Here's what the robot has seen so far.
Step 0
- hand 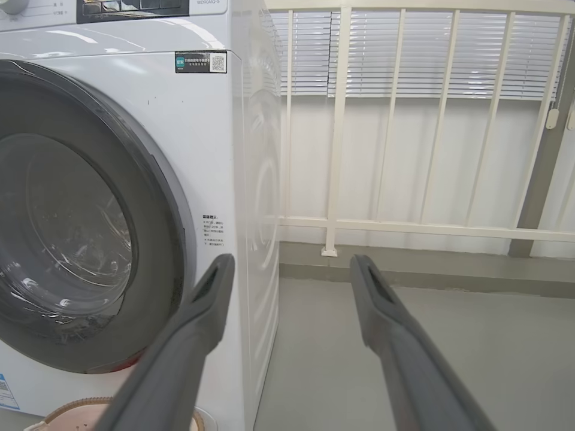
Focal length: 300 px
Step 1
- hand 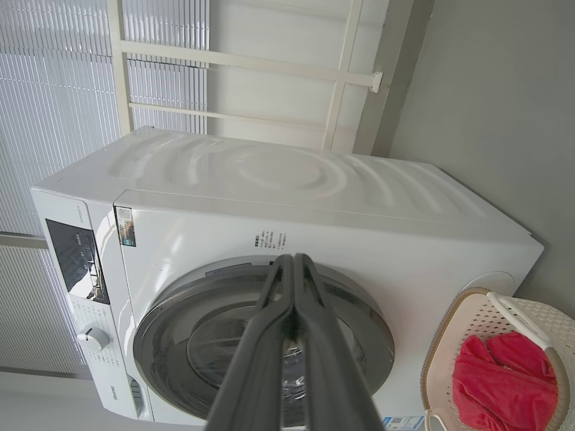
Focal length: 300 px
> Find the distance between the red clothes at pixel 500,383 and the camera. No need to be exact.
0.4 m.
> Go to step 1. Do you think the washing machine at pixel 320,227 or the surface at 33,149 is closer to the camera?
The washing machine at pixel 320,227.
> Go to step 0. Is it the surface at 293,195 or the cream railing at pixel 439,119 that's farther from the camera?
The surface at 293,195.
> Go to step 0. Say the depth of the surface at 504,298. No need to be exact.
1.2 m.
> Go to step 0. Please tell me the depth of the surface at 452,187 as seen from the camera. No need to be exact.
1.3 m.
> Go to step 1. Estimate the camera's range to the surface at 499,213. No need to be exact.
0.6 m.
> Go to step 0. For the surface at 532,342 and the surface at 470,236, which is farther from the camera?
The surface at 470,236.
